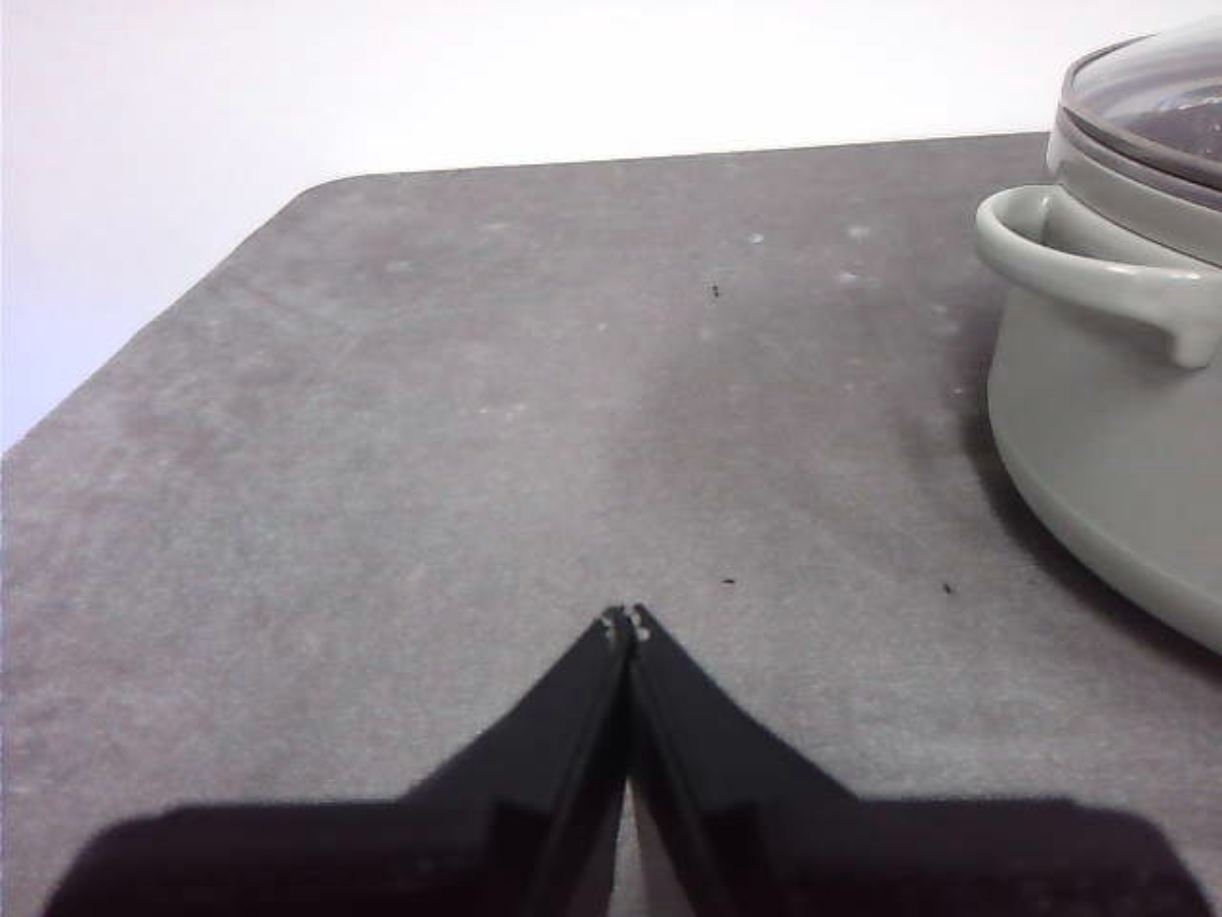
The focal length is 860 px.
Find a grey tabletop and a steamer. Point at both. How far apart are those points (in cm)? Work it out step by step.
Grey tabletop: pixel (480, 423), depth ≈ 41.1 cm
Steamer: pixel (1117, 423), depth ≈ 24.6 cm
Difference in the image plane ≈ 20.8 cm
Depth difference = 41.1 - 24.6 = 16.5 cm
Straight-line distance = sqrt(difference in the image plane^2 + depth difference^2) = sqrt(20.8^2 + 16.5^2) = 26.5 cm
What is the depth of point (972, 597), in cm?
29.1
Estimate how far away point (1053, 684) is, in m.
0.258
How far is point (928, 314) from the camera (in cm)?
45.9
